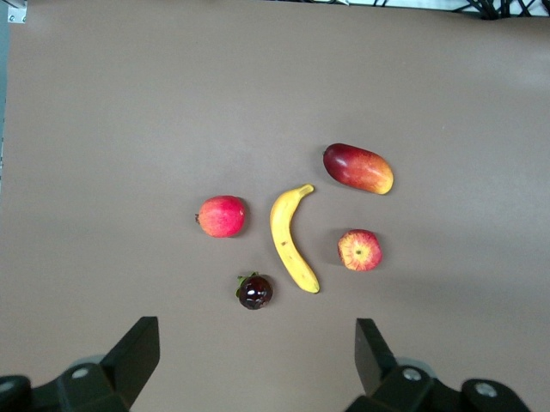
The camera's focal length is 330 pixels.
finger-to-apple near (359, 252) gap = 0.390 m.
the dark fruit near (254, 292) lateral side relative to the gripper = Left.
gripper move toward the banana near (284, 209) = Right: 0.020 m, up: 0.027 m and forward: 0.404 m.
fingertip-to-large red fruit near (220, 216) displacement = Left: 0.085 m, up: 0.016 m and forward: 0.390 m.
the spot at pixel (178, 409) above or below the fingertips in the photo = Below.
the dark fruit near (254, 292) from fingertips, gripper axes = Left: 0.030 m, down: 0.115 m and forward: 0.400 m.
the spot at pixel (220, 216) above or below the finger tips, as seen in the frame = Above.
